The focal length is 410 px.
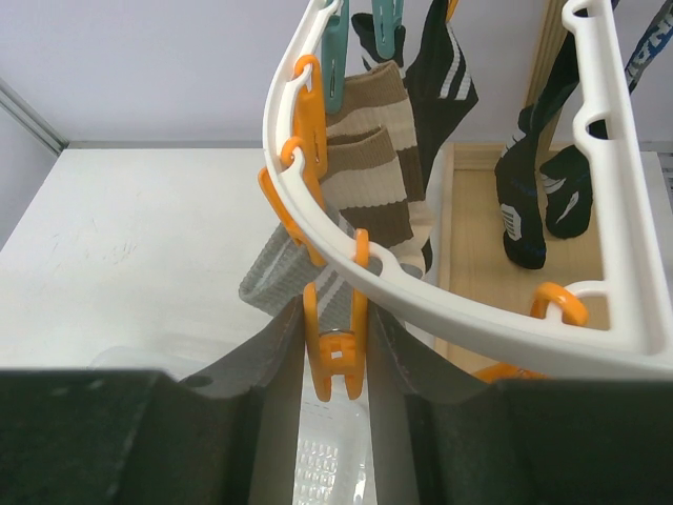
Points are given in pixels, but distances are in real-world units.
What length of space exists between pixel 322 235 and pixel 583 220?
0.536 m

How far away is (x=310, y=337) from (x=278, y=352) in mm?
44

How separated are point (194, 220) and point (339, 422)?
0.429 metres

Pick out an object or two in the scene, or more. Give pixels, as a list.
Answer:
- hanger [442,300]
- brown-striped sock [368,179]

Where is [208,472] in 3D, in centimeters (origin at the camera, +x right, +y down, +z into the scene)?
(-1.6, 2.7, 5.3)

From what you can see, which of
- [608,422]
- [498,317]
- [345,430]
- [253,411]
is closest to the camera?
[608,422]

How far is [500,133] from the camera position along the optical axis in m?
0.668

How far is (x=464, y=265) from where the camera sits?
589 mm

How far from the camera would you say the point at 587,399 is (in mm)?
38

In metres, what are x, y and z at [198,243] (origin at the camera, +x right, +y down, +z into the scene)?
(-0.233, -0.018, 0.700)

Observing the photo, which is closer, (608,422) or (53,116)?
(608,422)

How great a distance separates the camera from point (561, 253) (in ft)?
1.896

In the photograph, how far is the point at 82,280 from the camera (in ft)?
2.287

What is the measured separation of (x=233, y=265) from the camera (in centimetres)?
66.6

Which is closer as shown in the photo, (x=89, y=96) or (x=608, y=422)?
(x=608, y=422)

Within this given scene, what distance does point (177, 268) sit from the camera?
0.679 metres

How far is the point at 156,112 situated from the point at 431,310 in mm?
807

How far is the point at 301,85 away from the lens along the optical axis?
0.180m
